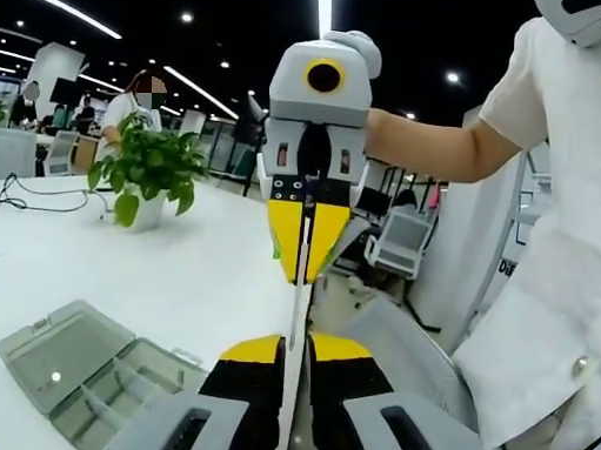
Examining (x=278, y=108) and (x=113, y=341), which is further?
(x=113, y=341)

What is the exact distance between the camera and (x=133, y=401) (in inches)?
6.43

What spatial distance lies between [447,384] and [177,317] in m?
0.371

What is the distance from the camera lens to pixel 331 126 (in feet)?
0.605

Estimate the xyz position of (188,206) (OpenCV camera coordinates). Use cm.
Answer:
(-30.9, -5.2, 63.6)

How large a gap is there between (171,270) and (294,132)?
423 millimetres

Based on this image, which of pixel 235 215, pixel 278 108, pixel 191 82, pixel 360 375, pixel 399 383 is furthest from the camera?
pixel 191 82

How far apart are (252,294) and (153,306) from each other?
0.215m

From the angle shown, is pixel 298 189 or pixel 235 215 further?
pixel 235 215

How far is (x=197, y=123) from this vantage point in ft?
15.870

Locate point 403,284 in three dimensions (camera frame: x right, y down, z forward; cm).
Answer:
(125.4, 72.2, 275.3)

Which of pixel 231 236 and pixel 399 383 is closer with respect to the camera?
pixel 399 383

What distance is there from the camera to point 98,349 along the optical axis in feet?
0.586

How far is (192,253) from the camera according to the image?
23.07 inches

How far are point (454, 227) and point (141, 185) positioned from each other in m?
2.680

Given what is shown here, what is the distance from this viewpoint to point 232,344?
0.330 metres

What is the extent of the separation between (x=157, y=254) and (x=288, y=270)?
499 mm

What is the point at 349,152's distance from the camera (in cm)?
17.3

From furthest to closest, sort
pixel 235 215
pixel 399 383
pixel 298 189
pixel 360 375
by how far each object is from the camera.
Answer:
1. pixel 235 215
2. pixel 399 383
3. pixel 298 189
4. pixel 360 375

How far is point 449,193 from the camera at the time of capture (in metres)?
2.565

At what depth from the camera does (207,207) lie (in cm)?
112.0

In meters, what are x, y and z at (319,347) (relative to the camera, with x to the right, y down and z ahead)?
(0.008, 0.050, 0.093)

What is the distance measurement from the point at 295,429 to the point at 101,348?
0.789 ft
